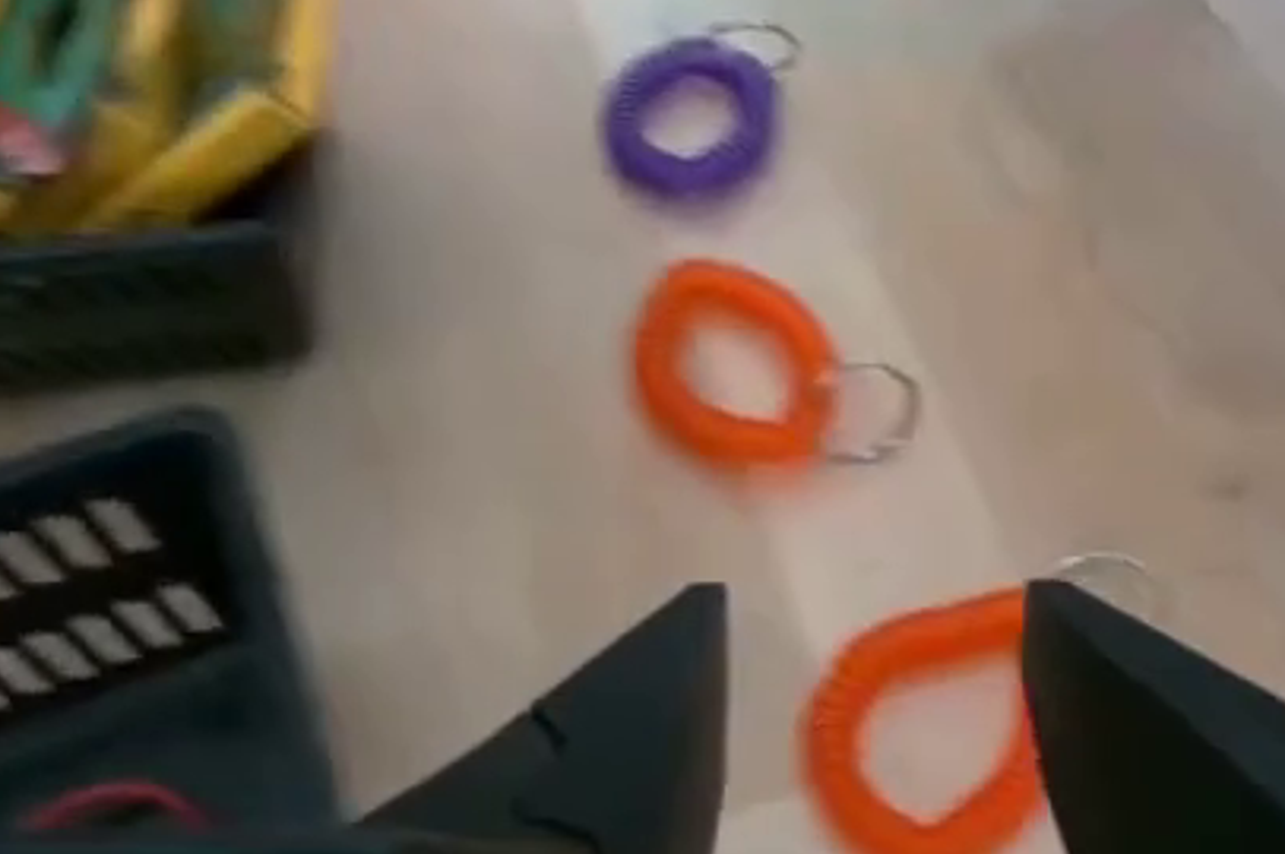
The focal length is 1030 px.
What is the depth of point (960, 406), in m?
0.228
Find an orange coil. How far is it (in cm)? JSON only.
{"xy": [935, 637], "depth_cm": 19.6}
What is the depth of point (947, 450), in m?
0.221
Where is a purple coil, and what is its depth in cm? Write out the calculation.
Pixel: (682, 175)
Edge pixels: (602, 118), (773, 118)
Size in the image = 773 - 602 = 171 px
Real size ~ 4.4 cm
Depth = focal length * real size / size in the image = 1030 * 4.4 / 171 = 26.5 cm
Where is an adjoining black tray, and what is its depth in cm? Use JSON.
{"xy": [4, 317], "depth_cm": 18.3}
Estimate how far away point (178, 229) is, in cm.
17.0
